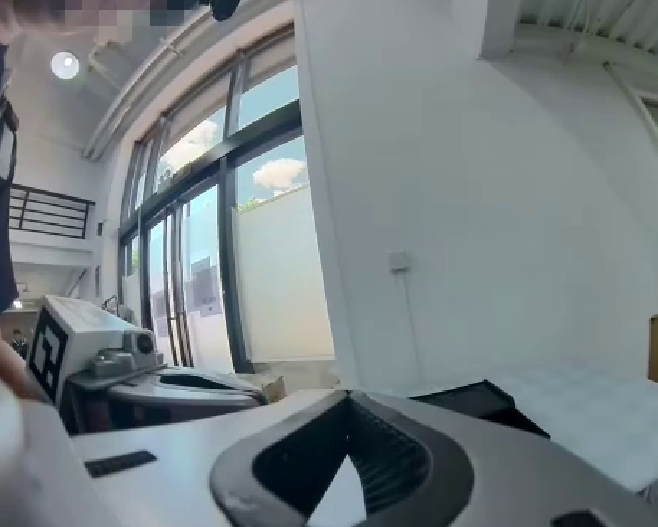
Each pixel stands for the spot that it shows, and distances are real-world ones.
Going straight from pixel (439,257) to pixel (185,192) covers 244 cm.
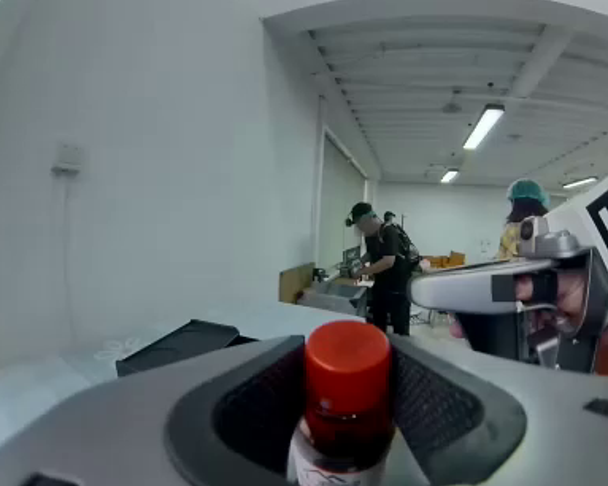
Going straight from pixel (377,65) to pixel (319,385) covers 254 cm.
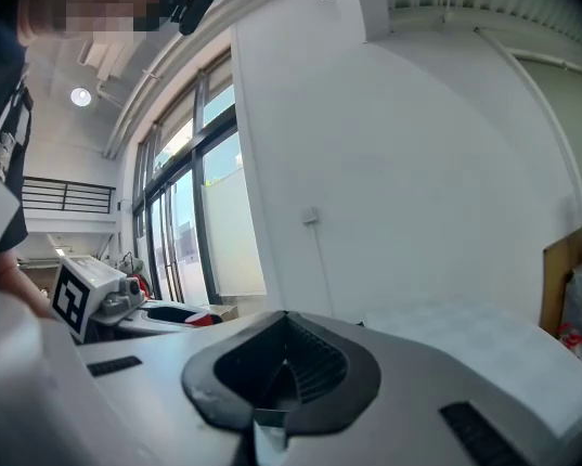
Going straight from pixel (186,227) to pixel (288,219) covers 157 cm.
